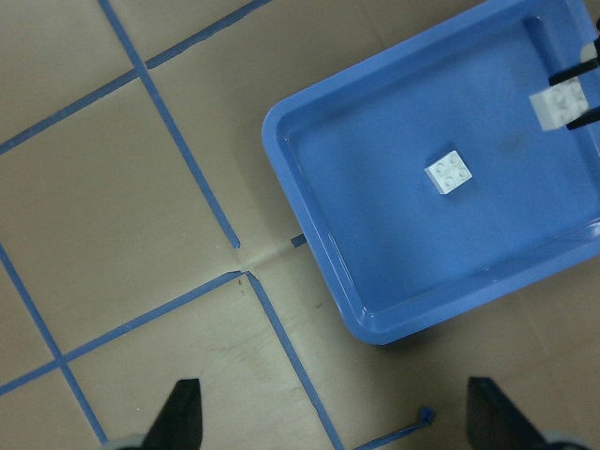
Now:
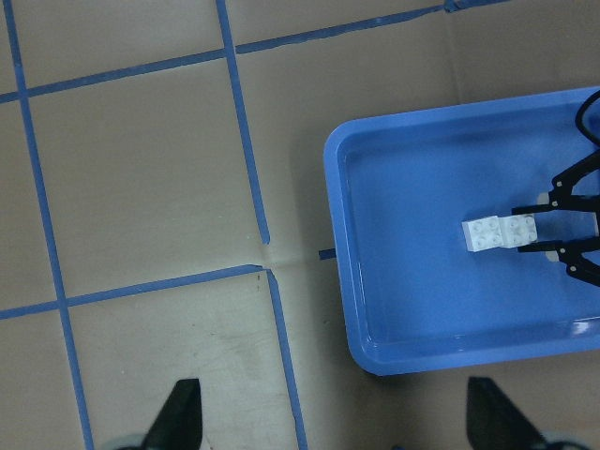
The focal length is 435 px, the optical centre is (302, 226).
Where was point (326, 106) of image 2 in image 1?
[254, 93]
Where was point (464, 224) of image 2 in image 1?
[426, 170]
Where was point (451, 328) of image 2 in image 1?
[443, 276]
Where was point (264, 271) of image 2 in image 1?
[244, 274]
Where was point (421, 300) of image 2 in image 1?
[405, 257]
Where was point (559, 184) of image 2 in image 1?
moved
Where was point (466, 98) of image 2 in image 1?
[391, 41]
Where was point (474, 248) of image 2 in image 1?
[445, 191]
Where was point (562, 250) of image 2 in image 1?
moved
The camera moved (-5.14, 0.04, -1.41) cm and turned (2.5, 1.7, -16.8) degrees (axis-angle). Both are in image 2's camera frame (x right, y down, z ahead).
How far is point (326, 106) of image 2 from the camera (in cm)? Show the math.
Match in image 1: (254, 93)
Lens distortion: small
Without the rotation = (254, 93) rotated by (-2.5, -1.7, 16.8) degrees = (279, 103)
Parallax in x = 279 - 326 = -47 px
Pixels from centre = 279 - 302 = -23 px
Depth = (focal length · move right - pixels from centre · move ahead) / parallax = (435 · (-5.14) - (-23) · (-1.41)) / (-47) = (-2235.9 - 32.43) / (-47) = -2268.33 / (-47) = 48.3 cm
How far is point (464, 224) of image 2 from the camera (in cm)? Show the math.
Match in image 1: (426, 170)
Lens distortion: small
Without the rotation = (426, 170) rotated by (-2.5, -1.7, 16.8) degrees = (420, 225)
Parallax in x = 420 - 464 = -44 px
Pixels from centre = 420 - 302 = 118 px
Depth = (focal length · move right - pixels from centre · move ahead) / parallax = (435 · (-5.14) - 118 · (-1.41)) / (-44) = (-2235.9 - (-166.38)) / (-44) = -2069.52 / (-44) = 47.0 cm
